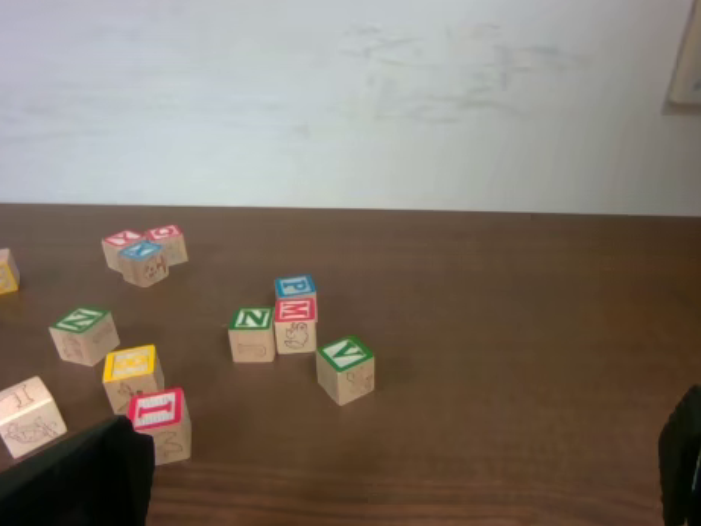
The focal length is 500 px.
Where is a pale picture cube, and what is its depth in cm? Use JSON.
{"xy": [82, 333], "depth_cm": 35.1}
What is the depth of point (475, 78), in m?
0.556
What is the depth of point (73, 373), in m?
0.357
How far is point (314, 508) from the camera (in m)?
0.267
